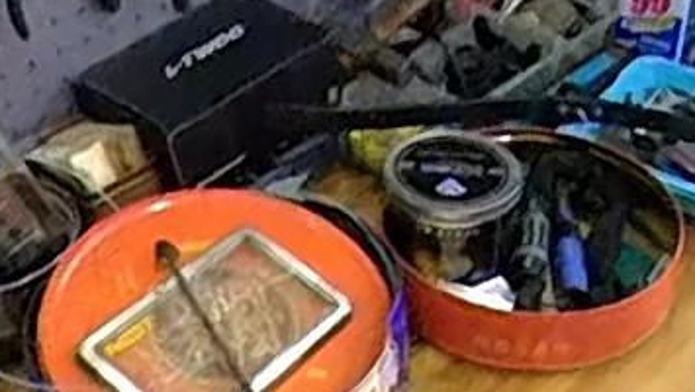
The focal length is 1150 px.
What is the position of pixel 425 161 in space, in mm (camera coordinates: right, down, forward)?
(71, -31, 1046)

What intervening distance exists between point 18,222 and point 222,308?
188mm

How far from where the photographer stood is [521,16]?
4.471ft

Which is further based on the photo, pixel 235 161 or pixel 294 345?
pixel 235 161

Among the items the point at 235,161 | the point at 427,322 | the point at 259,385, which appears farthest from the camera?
the point at 235,161

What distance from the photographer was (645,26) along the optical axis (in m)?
1.30

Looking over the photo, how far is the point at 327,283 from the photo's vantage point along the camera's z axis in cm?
95.1

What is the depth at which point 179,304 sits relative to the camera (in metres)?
0.93

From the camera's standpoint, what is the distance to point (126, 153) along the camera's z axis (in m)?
1.05

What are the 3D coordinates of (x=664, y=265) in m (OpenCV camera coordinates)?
(0.294, 0.064, 1.050)

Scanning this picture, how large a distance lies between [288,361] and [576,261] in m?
0.30

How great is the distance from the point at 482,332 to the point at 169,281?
26.3cm

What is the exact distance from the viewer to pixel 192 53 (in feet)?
3.65

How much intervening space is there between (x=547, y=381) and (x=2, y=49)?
1.808 feet

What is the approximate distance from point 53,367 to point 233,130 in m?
0.34

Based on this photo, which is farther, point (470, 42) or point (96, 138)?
point (470, 42)

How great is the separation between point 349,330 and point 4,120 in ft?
1.25

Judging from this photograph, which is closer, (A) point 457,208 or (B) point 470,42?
(A) point 457,208

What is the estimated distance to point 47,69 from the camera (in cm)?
107.9

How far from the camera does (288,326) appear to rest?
0.92 m

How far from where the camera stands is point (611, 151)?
44.91 inches

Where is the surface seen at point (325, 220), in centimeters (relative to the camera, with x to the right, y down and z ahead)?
(-1.8, 2.1, 99.0)

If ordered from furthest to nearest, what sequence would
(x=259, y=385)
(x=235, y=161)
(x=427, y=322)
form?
(x=235, y=161), (x=427, y=322), (x=259, y=385)
